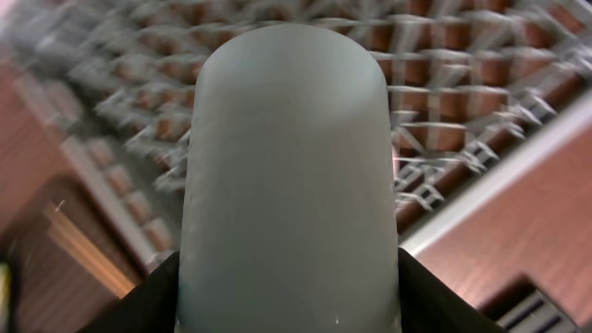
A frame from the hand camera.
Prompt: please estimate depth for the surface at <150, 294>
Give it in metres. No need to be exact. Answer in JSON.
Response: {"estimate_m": 0.08}

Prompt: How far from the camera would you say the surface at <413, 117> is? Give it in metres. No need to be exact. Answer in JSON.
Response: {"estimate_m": 0.31}

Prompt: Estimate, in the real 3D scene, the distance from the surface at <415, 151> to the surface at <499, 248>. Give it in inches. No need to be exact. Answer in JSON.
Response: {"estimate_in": 5}

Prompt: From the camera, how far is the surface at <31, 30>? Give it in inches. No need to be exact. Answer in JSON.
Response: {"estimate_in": 14}

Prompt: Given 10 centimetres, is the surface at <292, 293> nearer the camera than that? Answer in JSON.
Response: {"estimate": true}

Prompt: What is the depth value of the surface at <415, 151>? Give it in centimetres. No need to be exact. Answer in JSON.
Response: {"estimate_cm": 31}

